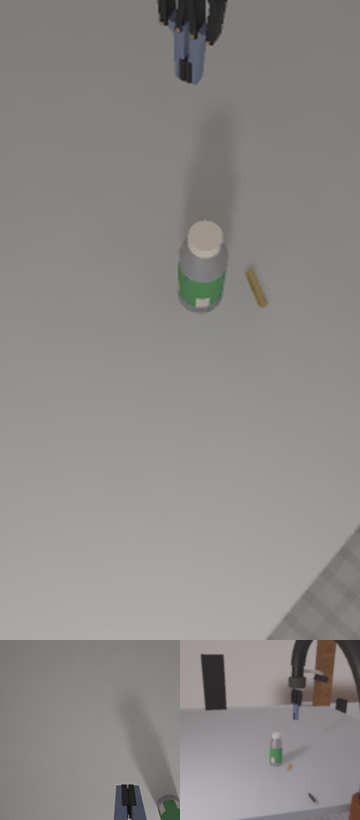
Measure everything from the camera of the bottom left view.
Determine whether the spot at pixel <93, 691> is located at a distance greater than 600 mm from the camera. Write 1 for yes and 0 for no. 0
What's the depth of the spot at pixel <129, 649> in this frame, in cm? 24.7
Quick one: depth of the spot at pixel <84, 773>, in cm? 32.5
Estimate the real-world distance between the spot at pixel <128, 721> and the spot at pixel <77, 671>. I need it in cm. 10.7
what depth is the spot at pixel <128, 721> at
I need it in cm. 28.2
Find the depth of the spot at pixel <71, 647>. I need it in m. 0.258
